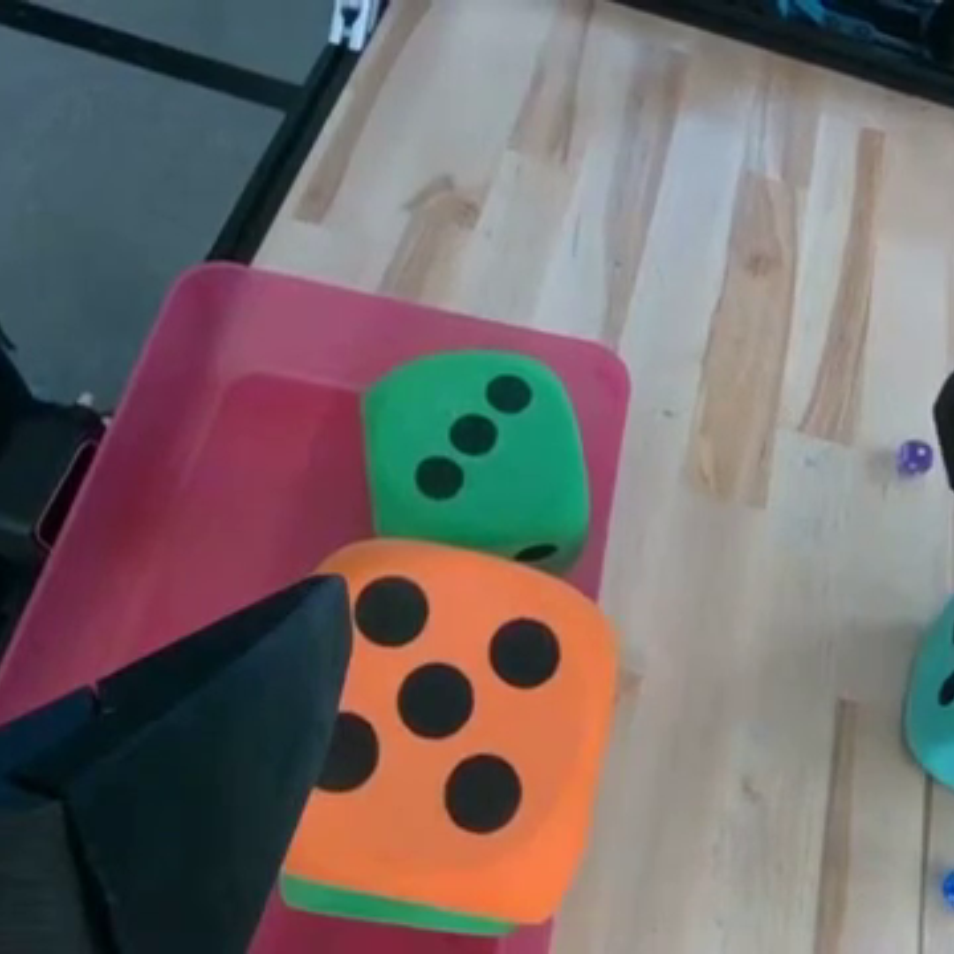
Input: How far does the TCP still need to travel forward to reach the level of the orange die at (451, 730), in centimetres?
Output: 6.5 cm from the fingertips.
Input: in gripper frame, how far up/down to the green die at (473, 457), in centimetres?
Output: Move 4.8 cm down.
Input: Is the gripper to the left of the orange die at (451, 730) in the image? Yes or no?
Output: No
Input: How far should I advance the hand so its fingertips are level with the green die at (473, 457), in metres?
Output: Still 0.196 m.
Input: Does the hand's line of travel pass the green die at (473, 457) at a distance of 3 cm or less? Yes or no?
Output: No
